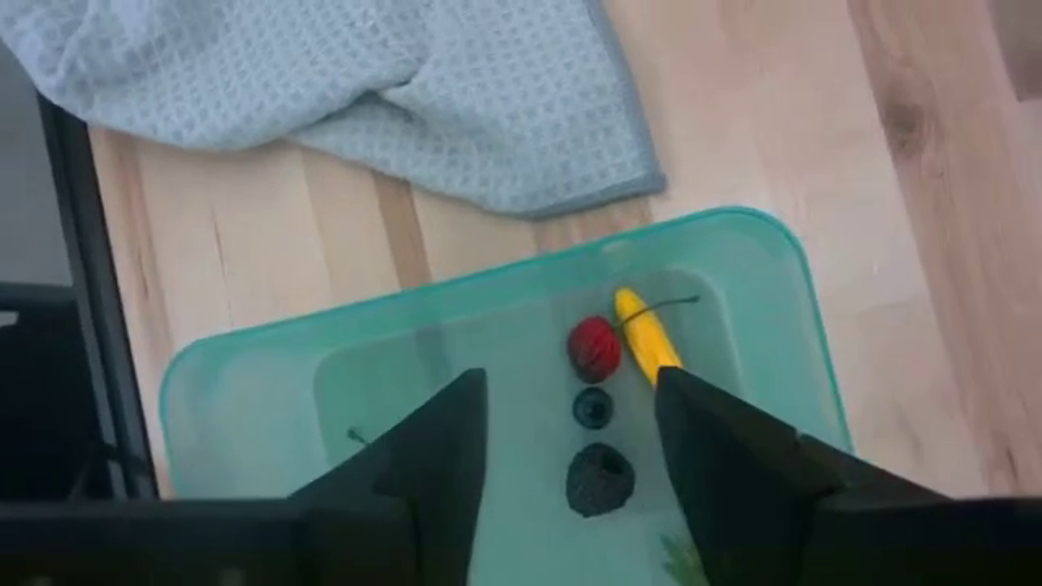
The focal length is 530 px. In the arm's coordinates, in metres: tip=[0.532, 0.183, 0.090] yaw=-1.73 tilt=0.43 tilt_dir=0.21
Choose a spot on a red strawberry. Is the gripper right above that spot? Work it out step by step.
Red strawberry: pixel (595, 345)
Spot straight below the gripper: (589, 357)
Gap right in the image ≈ 0.002 m
Gap up in the image ≈ 0.004 m
Image right, in the arm's axes = (cos(yaw), sin(yaw)) = (cos(-1.73), sin(-1.73)) = (-0.159, -0.987)
Image up, in the arm's axes = (-sin(yaw), cos(yaw)) = (0.987, -0.159)
Move = gap right × image right + gap up × image up = 0.002 × (-0.159, -0.987) + 0.004 × (0.987, -0.159) = (0.004, -0.003) m
Goal = tip + move = (0.532, 0.183) + (0.004, -0.003) = (0.536, 0.180) m
Length of the move = √(0.004² + (-0.003)²) = 0.005 m
Lined up (within 0.02 m)? 0.005 < 0.02, so yes
